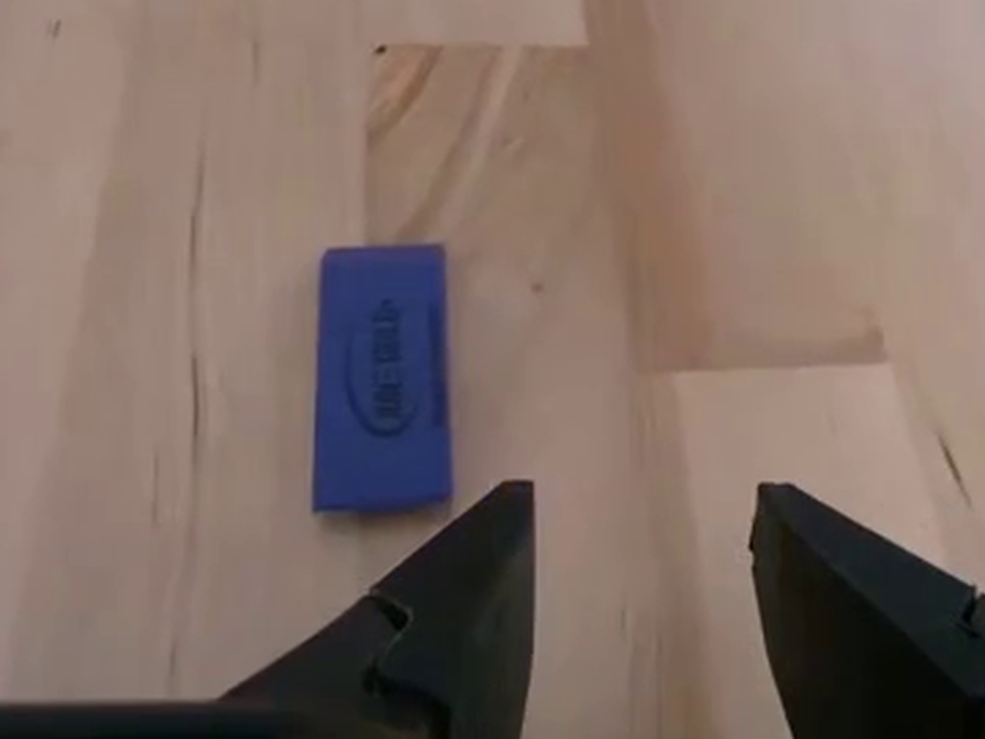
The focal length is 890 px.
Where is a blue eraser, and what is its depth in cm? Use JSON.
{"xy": [381, 379], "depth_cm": 14.0}
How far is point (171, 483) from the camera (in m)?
0.135
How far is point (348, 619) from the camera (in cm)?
7.0
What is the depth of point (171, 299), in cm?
15.0
